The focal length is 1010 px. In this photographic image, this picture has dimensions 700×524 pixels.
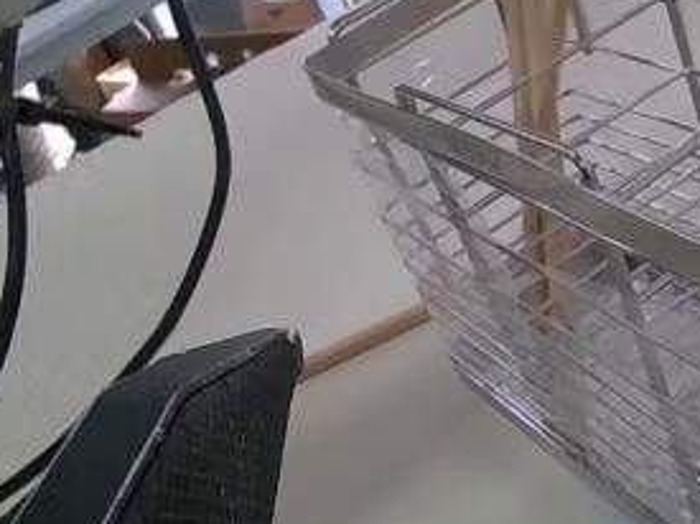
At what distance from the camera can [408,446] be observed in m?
0.363

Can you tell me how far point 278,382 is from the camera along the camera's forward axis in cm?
9.6

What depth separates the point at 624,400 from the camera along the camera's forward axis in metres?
0.244

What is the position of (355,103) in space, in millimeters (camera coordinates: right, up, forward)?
(2, 41, 269)

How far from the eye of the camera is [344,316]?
0.448 m

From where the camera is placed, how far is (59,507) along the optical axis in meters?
0.068

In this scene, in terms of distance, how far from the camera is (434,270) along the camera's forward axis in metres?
0.313

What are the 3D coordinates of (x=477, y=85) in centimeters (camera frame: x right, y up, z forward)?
(3.9, 5.3, 30.4)

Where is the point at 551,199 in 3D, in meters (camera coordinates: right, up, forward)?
(0.040, 0.012, 0.196)

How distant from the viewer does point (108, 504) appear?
67mm

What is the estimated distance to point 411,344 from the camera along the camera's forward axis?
41.2 centimetres

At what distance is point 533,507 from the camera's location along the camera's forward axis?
0.313 m

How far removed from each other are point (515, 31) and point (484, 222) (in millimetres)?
66
